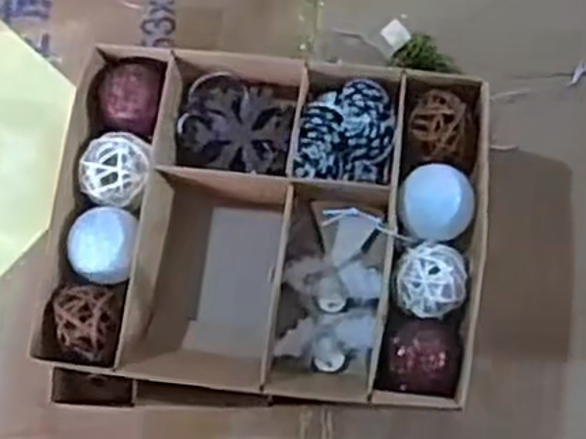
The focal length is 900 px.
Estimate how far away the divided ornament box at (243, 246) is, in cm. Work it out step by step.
Opposite edges: (49, 231), (489, 231)
Real size ≈ 22.6 cm
Apparent size = 489 - 49 = 440 px
Distance from the camera = focal length × real size / apparent size = 900 × 22.6 / 440 = 46.2 cm
